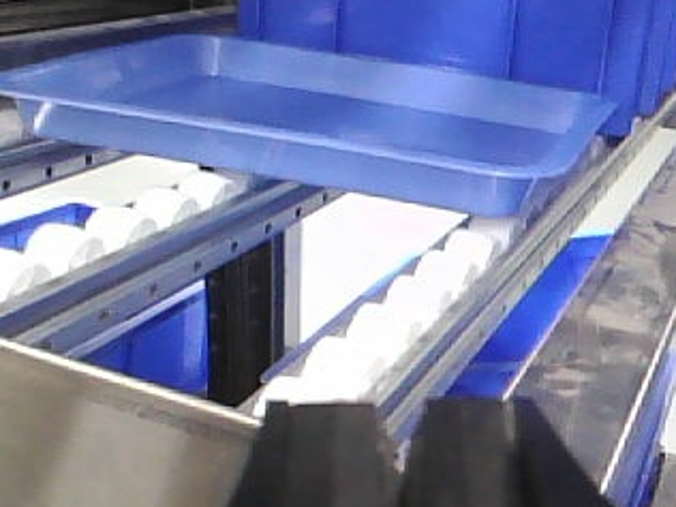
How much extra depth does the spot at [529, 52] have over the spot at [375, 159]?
19.4 centimeters.
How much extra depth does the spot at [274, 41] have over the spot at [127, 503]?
47.6 centimeters.
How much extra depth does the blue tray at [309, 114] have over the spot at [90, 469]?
37.6 centimeters.
